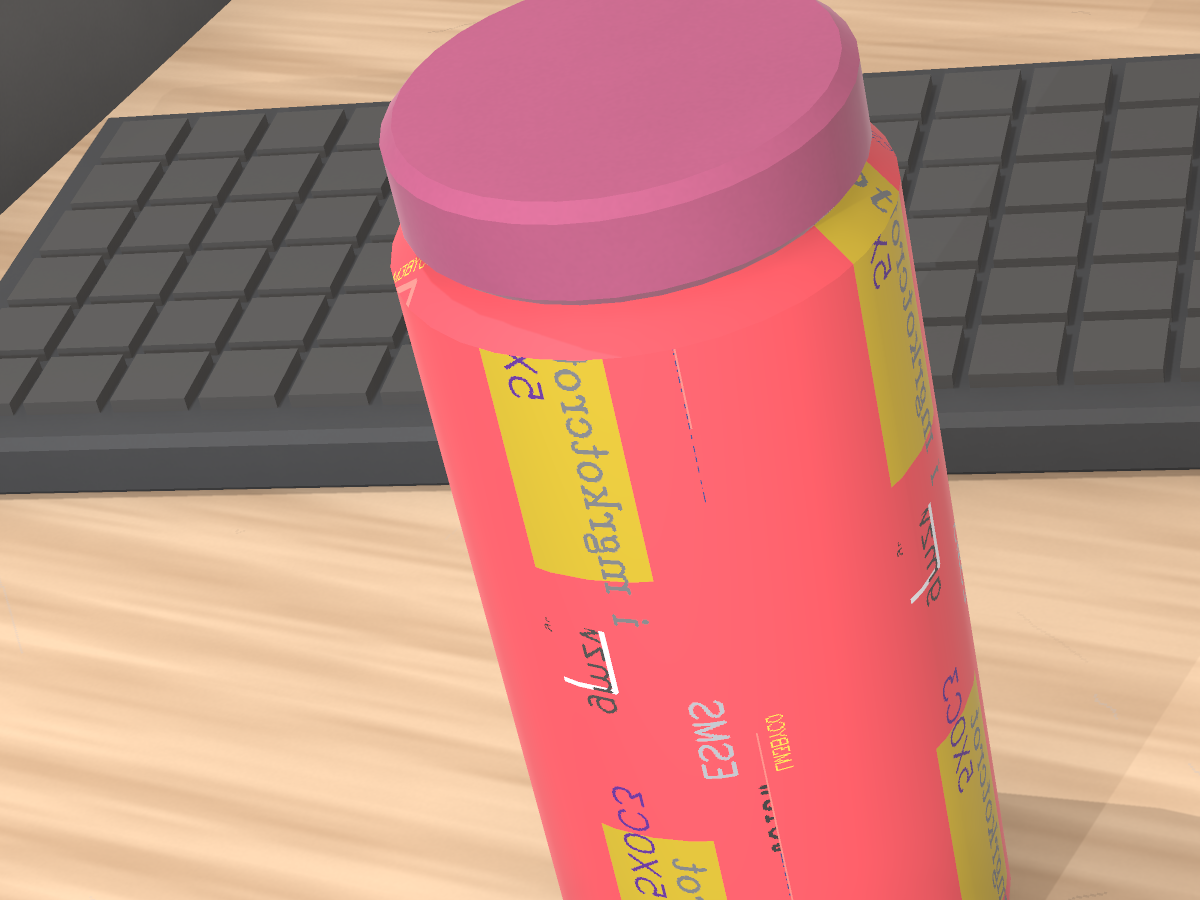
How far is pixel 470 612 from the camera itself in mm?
558

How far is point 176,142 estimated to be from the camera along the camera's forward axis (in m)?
0.69

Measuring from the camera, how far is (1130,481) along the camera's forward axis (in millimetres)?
552

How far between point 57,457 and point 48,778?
0.09 meters

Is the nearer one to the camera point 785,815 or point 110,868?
point 785,815

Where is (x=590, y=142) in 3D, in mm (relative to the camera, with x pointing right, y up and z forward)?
(-1, 38, 380)

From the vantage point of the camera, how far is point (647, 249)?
0.37 meters

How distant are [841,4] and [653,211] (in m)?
0.36

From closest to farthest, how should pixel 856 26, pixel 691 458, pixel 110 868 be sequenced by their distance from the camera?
pixel 691 458, pixel 110 868, pixel 856 26

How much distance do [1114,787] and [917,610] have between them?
0.09 meters

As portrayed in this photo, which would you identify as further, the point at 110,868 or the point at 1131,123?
the point at 1131,123

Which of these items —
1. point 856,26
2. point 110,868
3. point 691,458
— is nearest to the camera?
point 691,458

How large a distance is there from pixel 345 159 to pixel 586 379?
30.1cm

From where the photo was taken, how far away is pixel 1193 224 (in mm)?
591

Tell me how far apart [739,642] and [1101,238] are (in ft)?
0.69

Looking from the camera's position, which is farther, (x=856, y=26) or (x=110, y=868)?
(x=856, y=26)

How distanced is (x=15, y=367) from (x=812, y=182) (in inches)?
11.35

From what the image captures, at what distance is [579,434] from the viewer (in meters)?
0.39

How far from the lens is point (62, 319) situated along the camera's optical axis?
0.64 m

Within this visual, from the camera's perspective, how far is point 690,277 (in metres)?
0.37

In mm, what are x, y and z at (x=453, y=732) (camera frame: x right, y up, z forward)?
(-25, -49, 532)

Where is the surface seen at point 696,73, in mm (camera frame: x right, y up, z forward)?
(12, 48, 389)

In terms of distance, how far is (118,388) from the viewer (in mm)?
612
